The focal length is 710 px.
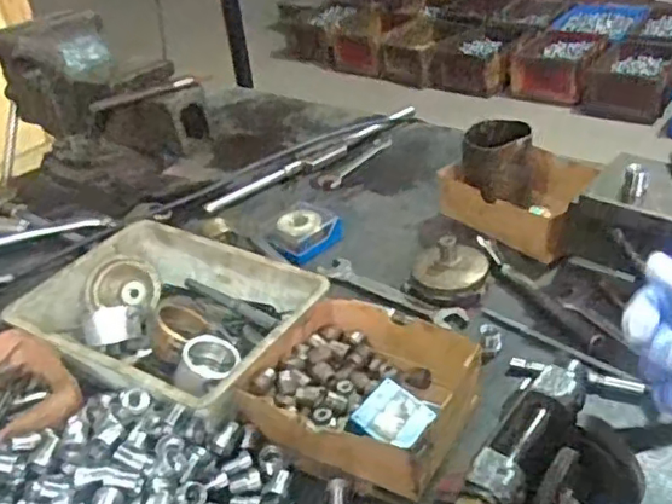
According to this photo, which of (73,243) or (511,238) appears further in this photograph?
(73,243)

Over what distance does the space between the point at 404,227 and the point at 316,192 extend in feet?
0.456

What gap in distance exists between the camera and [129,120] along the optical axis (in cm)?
94.1

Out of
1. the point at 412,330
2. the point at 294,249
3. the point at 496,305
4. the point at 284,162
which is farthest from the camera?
the point at 284,162

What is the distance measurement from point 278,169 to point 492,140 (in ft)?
0.959

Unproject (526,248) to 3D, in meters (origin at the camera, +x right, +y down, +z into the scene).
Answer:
(0.201, -0.004, 0.743)

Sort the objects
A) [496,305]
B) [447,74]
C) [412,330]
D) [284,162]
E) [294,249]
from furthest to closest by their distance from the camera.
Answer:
[447,74] → [284,162] → [294,249] → [496,305] → [412,330]

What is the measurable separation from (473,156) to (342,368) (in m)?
0.294

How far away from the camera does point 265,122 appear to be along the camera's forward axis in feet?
3.739

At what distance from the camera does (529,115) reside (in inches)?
102.99

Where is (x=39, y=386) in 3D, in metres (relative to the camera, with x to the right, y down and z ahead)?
(-0.261, 0.118, 0.644)

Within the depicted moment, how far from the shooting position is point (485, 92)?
8.838ft

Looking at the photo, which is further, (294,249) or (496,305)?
(294,249)

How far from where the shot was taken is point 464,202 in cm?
78.6

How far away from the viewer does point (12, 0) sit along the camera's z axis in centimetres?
205.2

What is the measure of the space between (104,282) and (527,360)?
407mm

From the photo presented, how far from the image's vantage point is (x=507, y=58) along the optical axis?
107.15 inches

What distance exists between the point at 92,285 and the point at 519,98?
2216mm

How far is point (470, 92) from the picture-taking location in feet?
8.927

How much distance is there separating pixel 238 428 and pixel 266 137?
25.92 inches

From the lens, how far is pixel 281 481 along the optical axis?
53.1cm

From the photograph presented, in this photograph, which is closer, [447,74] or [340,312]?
[340,312]

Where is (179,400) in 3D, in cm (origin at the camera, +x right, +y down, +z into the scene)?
(-11.6, 11.1, 54.1)
